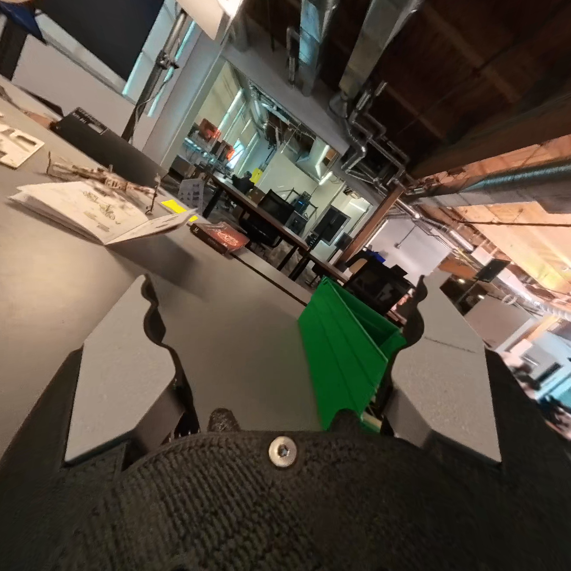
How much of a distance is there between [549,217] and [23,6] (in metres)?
5.70

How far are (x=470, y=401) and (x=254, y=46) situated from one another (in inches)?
240.01

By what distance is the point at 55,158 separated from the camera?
1.279 feet

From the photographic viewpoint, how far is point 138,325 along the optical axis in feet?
0.29

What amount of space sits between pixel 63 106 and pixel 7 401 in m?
4.53

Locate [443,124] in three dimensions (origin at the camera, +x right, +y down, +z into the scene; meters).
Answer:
(2.349, -2.393, 3.567)

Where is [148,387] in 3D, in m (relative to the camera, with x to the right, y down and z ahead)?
(-0.038, 0.029, 0.067)

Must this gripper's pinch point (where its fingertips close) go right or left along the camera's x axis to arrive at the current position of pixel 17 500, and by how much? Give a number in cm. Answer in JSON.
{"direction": "left", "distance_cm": 5.2}

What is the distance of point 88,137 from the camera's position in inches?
23.33

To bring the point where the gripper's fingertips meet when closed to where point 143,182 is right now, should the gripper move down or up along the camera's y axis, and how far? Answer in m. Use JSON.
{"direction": "up", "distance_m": 0.250}

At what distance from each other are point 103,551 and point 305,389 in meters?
0.27

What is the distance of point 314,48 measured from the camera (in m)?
3.17

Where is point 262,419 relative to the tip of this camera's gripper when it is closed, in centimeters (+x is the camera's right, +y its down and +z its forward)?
(-2.0, 13.0, 5.5)

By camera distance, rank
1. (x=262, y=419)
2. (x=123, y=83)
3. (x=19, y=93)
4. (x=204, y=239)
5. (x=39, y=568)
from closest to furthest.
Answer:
(x=39, y=568)
(x=262, y=419)
(x=204, y=239)
(x=19, y=93)
(x=123, y=83)

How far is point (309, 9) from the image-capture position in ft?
8.64

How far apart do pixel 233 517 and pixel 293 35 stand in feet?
16.60

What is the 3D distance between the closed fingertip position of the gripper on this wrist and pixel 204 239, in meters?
0.41

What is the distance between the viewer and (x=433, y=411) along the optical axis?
6.1 centimetres

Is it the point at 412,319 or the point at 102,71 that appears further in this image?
the point at 102,71

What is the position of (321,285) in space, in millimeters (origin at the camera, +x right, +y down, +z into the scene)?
(68, 1, 448)

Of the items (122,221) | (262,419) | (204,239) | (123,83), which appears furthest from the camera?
(123,83)

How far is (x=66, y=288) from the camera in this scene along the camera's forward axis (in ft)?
0.63

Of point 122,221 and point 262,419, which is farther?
point 122,221

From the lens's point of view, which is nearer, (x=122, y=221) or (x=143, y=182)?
(x=122, y=221)

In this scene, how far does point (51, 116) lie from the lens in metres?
0.58

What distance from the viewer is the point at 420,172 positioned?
14.274 feet

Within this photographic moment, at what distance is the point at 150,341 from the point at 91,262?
217 millimetres
